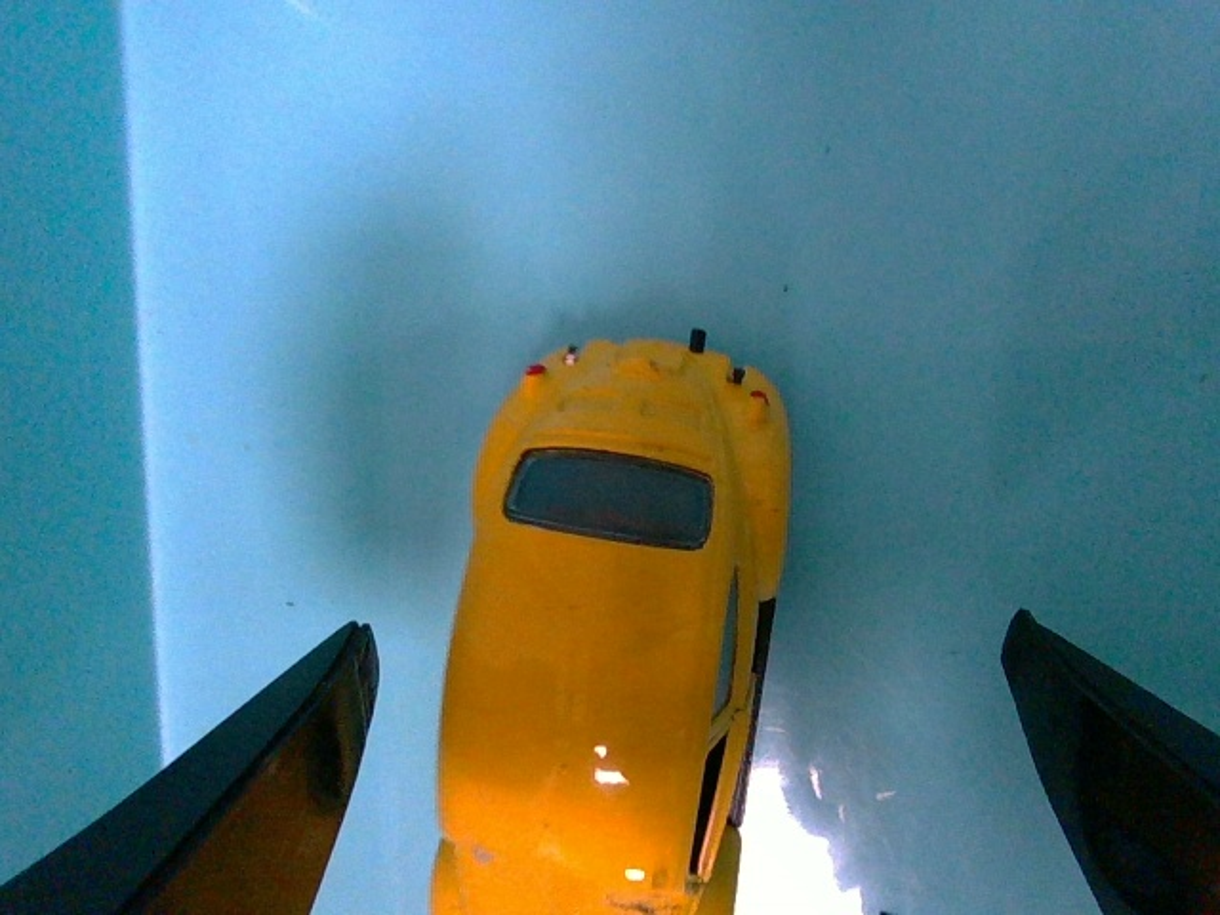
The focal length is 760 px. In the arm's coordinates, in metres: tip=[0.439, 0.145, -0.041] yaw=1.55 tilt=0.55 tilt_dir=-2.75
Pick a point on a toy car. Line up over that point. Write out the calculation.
Toy car: pixel (616, 605)
Going straight down, the gripper lands at: (675, 628)
Offset right in the image ≈ -0.005 m
Offset up in the image ≈ 0.005 m
Image right, in the arm's axes = (cos(yaw), sin(yaw)) = (cos(1.55), sin(1.55)) = (0.021, 1.000)
Image up, in the arm's axes = (-sin(yaw), cos(yaw)) = (-1.000, 0.021)
Move = offset right × image right + offset up × image up = -0.005 × (0.021, 1.000) + 0.005 × (-1.000, 0.021) = (-0.005, -0.005) m
Goal = tip + move = (0.439, 0.145) + (-0.005, -0.005) = (0.434, 0.140) m
Length of the move = √((-0.005)² + (-0.005)²) = 0.007 m
Lined up before moving (within 0.02 m)? 0.007 < 0.02, so yes
